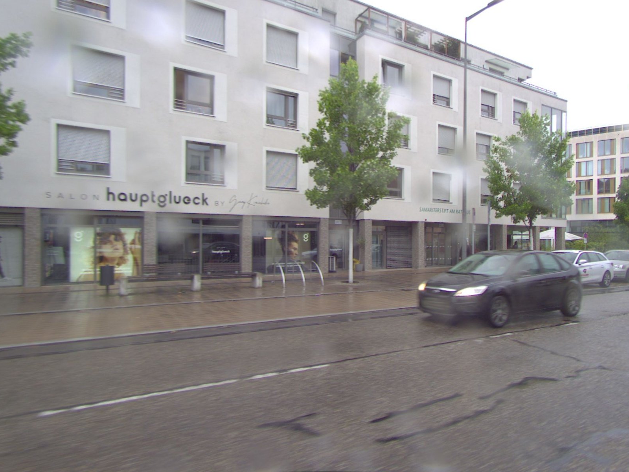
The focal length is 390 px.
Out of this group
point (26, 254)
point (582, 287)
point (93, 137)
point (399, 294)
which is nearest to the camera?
point (582, 287)

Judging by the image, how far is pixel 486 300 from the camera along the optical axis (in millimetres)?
7588

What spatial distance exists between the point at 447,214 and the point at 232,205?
14.4m

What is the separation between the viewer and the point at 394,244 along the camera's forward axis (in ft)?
80.4

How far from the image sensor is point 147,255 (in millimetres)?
16566

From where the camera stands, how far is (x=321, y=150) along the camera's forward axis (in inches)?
576

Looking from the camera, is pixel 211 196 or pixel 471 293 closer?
pixel 471 293

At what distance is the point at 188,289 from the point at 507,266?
9.84 m

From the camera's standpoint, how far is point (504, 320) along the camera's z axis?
7.63m

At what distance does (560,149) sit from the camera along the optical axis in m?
21.5

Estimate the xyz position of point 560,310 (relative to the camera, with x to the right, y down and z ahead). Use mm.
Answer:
(5611, 1637, 8613)

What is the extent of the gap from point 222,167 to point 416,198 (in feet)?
39.7

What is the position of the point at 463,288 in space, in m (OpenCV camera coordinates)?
(3.05, 1.04, 7.80)

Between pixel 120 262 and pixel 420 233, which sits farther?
pixel 420 233

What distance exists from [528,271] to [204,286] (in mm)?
10170

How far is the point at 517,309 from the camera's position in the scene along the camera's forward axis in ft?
25.2

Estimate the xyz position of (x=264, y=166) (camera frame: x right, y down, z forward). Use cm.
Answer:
(-246, -330, 1922)

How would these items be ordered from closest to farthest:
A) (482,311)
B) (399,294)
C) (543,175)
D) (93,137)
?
(482,311) → (399,294) → (93,137) → (543,175)

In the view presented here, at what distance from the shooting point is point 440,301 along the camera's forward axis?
8177mm

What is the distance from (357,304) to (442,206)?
17209mm

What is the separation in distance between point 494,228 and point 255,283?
68.9ft

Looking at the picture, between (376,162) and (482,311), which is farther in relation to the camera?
(376,162)

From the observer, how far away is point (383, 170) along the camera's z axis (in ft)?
48.5
